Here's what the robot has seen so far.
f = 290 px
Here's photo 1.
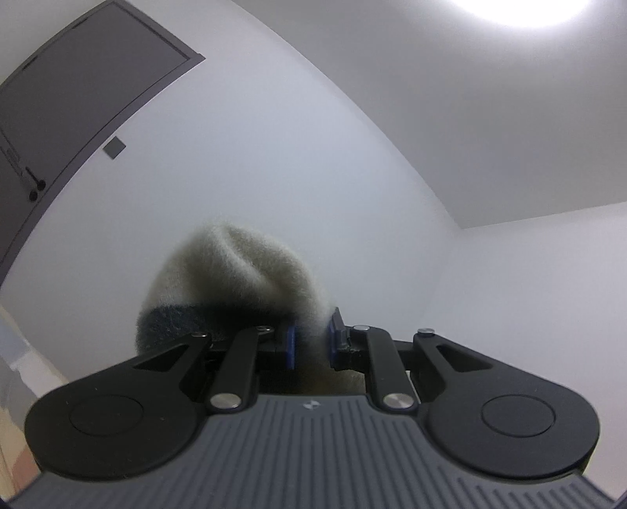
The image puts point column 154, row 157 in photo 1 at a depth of 1.2 m.
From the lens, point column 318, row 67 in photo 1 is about 1.6 m away.
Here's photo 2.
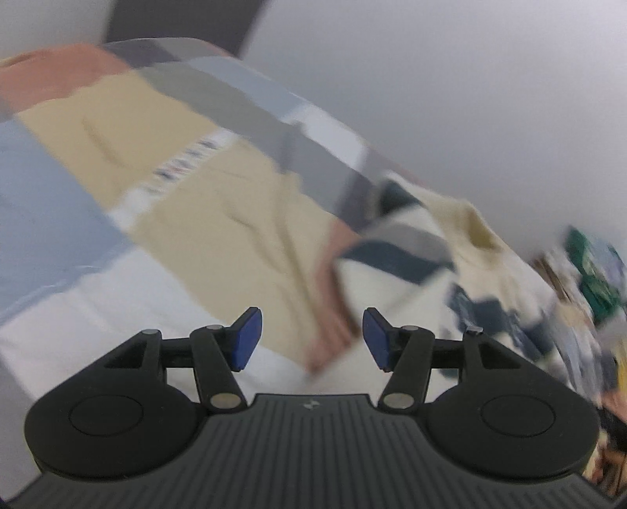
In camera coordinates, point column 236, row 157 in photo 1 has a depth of 1.4 m.
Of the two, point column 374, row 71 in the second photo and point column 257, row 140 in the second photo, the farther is point column 374, row 71 in the second photo.
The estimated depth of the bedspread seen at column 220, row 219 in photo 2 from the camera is 0.3 m.
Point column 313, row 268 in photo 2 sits 0.3 m from the camera.
